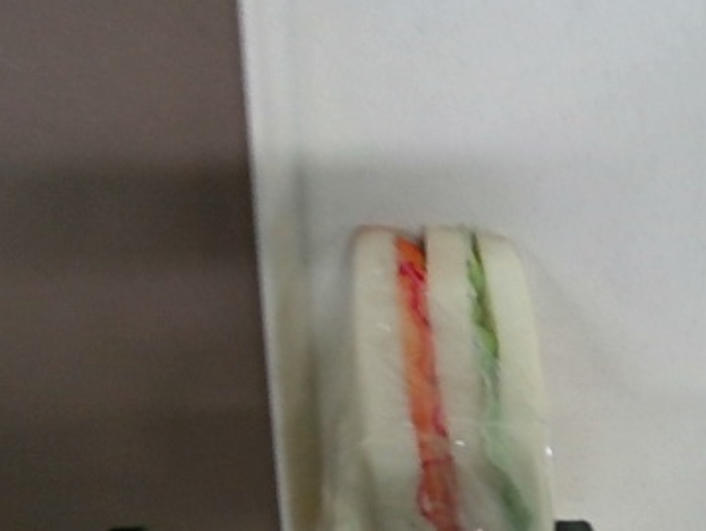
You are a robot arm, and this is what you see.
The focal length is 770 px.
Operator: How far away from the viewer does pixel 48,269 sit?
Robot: 25.3 cm
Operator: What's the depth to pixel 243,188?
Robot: 23.8 cm
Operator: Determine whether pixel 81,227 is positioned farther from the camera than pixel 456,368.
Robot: yes
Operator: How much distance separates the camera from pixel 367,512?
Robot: 17.8 cm
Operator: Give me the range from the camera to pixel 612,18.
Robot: 21.0 cm
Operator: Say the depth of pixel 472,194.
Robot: 22.6 cm
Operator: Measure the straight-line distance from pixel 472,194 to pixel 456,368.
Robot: 5.9 cm
